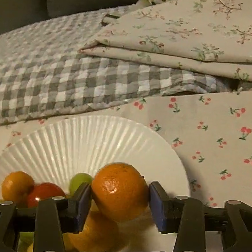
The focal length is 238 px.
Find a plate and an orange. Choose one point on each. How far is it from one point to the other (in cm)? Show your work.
Plate: pixel (68, 139), depth ≈ 25.6 cm
Orange: pixel (119, 190), depth ≈ 12.1 cm
Offset across the image ≈ 6.0 cm
Depth offset = 25.6 − 12.1 = 13.5 cm
Straight-line distance = √(offset across the image² + depth offset²) = √(6.0² + 13.5²) = 14.8 cm
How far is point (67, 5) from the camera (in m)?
0.744
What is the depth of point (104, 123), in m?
0.250
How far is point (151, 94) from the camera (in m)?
0.300
